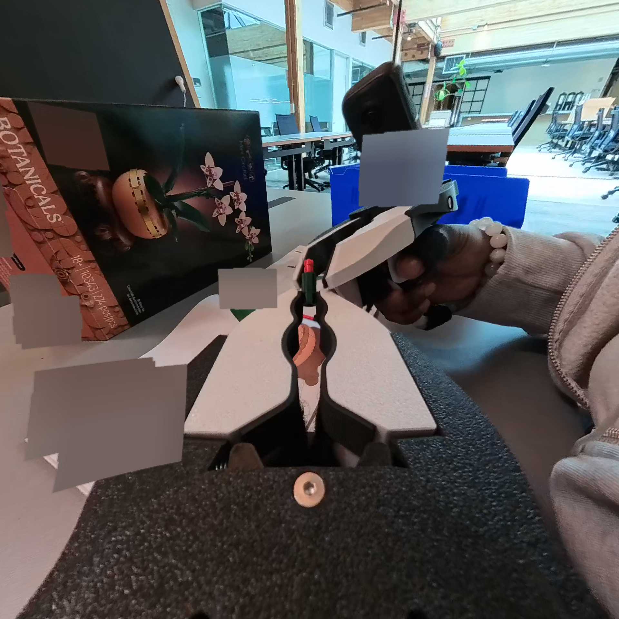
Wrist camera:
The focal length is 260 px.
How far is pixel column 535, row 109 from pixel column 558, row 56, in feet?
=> About 19.4 feet
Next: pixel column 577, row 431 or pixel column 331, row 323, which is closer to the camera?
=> Pixel column 331, row 323
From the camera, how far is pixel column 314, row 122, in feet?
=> About 14.5 feet
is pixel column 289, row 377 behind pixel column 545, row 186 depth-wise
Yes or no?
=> No
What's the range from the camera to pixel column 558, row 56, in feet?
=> About 15.8 feet
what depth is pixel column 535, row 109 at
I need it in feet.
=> About 4.9 feet
